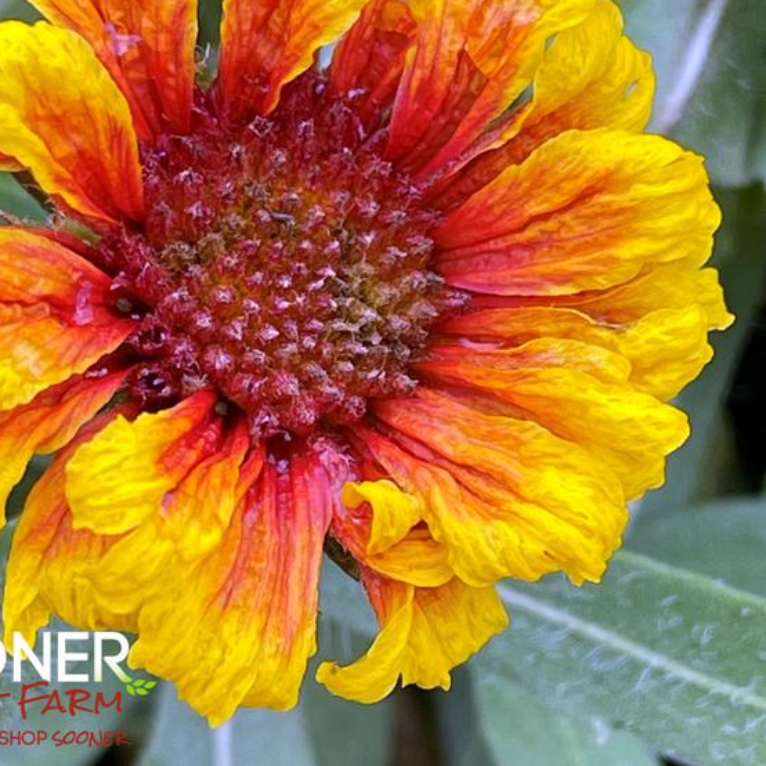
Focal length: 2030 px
Can I get the width of the central disc @ x=291, y=266?
Answer: It's about 0.025 m across.
